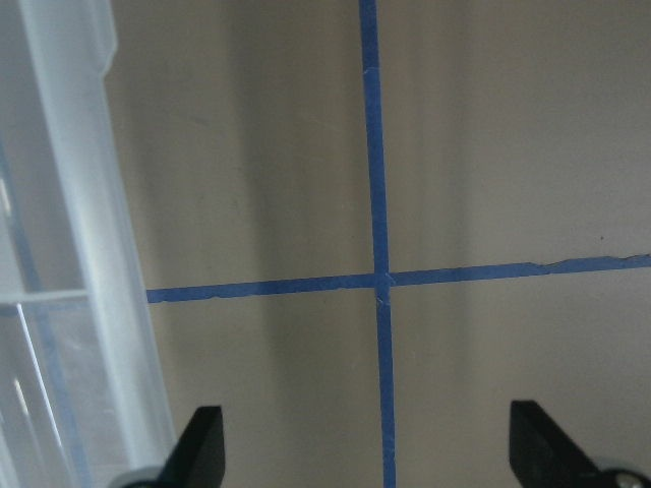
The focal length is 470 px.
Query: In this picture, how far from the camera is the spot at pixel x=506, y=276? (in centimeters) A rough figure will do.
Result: 32
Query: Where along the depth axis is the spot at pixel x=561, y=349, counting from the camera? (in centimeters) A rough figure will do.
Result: 34
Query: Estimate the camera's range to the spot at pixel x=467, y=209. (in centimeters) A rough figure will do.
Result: 31
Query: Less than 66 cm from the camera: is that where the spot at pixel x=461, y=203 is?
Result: Yes
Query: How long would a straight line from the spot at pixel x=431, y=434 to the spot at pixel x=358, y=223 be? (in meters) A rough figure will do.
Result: 0.18
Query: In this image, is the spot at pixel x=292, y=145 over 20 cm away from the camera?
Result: Yes
